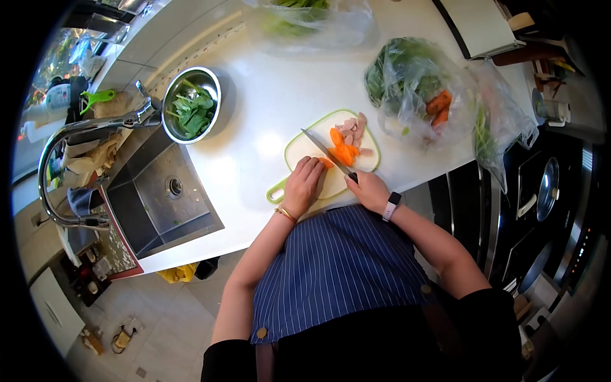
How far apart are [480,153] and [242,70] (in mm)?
670

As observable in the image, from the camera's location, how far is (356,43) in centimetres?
35.3

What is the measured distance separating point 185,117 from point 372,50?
486mm

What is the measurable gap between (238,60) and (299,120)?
0.732ft

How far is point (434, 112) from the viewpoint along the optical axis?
0.383m

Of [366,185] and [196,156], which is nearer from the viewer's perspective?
[366,185]

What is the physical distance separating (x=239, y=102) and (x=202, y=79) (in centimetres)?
15.1

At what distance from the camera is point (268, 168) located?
0.463 meters

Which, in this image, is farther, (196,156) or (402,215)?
(196,156)

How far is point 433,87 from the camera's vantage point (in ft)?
1.135

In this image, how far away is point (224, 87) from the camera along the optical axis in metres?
0.414

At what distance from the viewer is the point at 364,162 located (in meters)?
0.455

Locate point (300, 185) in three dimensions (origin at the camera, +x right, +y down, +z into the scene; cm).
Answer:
(-2.5, -0.7, 39.3)

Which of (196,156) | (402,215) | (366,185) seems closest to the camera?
(402,215)

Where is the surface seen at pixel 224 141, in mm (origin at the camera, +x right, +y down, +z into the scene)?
(-224, -123, 450)

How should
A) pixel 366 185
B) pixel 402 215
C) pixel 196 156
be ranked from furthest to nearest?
pixel 196 156 → pixel 366 185 → pixel 402 215

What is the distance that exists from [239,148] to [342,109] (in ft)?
0.862

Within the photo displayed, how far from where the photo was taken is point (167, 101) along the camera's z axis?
369 mm

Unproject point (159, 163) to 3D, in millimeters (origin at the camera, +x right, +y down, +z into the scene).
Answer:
(-672, -116, 661)

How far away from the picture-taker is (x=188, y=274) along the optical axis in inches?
29.64

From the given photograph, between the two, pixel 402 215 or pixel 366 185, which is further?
pixel 366 185

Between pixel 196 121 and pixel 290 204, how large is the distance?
0.292 meters

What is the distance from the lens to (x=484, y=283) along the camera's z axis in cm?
18.8
